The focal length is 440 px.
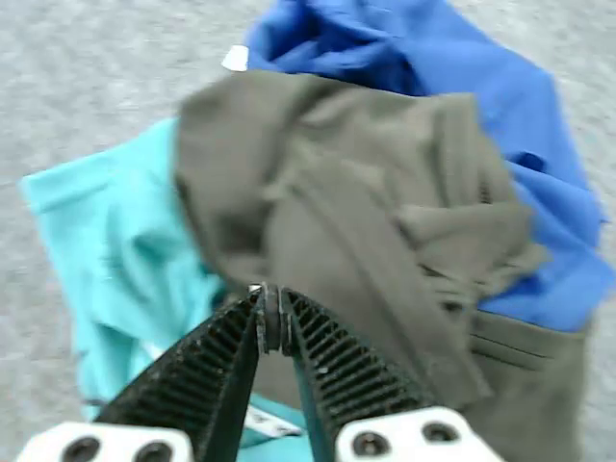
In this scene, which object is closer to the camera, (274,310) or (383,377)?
(383,377)

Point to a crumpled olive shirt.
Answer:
[366, 221]

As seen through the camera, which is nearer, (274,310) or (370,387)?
(370,387)

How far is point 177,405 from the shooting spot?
3.36 inches

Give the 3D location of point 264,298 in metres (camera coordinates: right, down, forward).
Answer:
(-0.009, 0.021, 0.124)

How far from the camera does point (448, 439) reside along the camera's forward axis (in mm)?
75

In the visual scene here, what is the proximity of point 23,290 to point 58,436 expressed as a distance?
0.656 ft

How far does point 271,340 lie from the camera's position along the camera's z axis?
4.78 inches

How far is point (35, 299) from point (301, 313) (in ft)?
0.620

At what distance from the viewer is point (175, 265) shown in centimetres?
21.5

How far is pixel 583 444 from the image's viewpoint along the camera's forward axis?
22.0 centimetres

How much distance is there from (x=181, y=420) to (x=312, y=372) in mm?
28

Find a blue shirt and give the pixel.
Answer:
[433,58]

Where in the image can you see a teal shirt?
(116, 242)

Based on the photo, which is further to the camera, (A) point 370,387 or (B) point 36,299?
(B) point 36,299

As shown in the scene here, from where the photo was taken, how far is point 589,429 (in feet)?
0.731

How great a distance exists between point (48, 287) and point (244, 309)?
0.170m

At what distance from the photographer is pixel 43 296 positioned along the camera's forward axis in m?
0.238

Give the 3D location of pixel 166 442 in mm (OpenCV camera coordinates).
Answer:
(-21, 35, 71)

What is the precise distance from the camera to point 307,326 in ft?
0.356
